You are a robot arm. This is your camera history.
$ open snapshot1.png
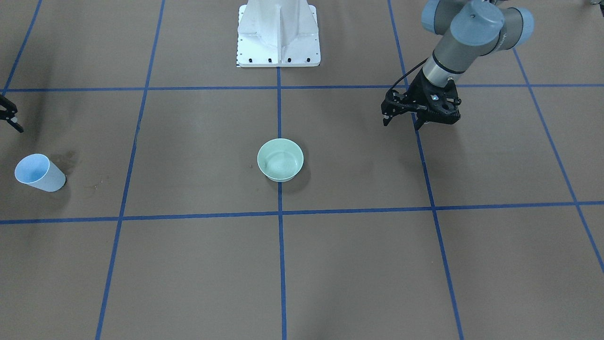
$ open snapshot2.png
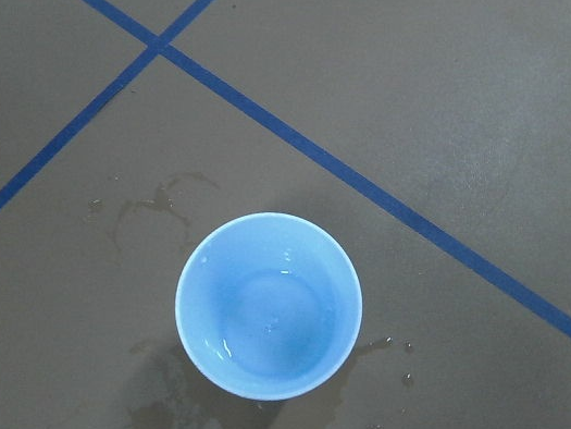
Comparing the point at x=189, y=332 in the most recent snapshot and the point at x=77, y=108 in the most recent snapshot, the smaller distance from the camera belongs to the point at x=189, y=332 in the most recent snapshot.
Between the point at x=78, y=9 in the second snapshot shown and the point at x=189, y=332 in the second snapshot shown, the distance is 26.7 cm.
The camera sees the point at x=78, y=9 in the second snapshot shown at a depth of 35.6 cm.
